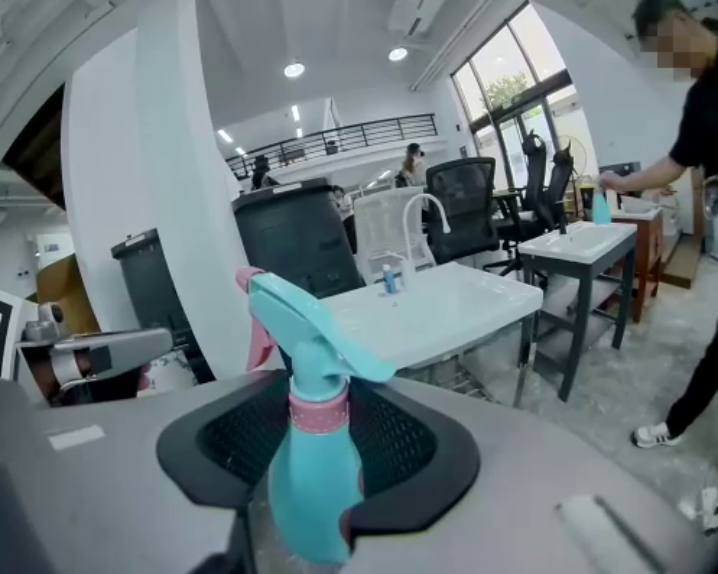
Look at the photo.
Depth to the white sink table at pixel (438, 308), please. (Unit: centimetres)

~66.4cm

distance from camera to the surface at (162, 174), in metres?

~0.481m

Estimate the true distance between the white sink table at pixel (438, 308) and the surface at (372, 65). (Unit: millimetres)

~6941mm

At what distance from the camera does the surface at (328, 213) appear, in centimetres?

~101.1cm

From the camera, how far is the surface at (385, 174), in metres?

~5.869m

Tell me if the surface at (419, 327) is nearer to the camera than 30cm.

no

